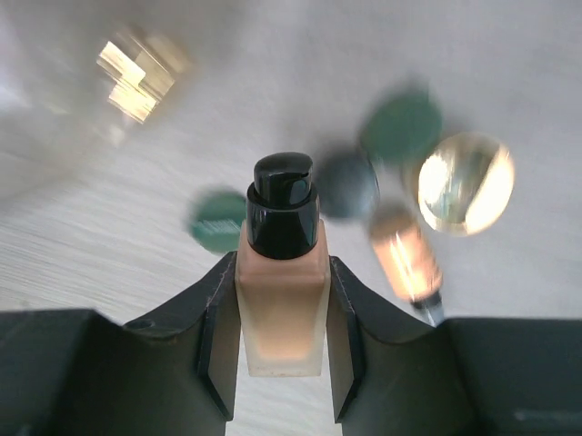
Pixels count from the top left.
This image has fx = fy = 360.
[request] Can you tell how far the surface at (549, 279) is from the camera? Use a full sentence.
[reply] The surface at (549, 279) lies at roughly 27.5 cm from the camera.
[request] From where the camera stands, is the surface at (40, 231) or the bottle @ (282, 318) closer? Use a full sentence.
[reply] Of the surface at (40, 231) and the bottle @ (282, 318), the lower depth value goes to the bottle @ (282, 318).
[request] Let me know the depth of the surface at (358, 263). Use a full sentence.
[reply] From the lens, the surface at (358, 263) is about 28.4 cm away.
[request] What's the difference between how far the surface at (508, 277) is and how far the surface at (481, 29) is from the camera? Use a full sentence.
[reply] Along the optical axis, the surface at (508, 277) lies beyond the surface at (481, 29) by 5.0 cm.
